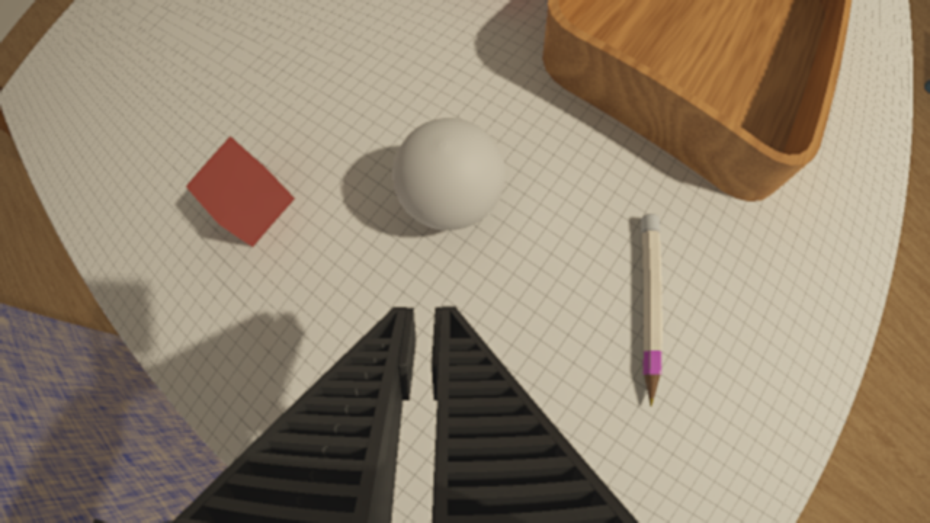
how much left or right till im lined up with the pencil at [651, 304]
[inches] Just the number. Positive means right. 4.3
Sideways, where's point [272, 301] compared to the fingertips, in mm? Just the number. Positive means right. -96
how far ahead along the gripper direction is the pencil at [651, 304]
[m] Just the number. 0.071
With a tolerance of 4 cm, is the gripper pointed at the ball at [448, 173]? yes
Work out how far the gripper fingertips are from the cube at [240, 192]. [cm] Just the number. 14.7
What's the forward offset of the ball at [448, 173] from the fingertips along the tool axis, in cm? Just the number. 8.1
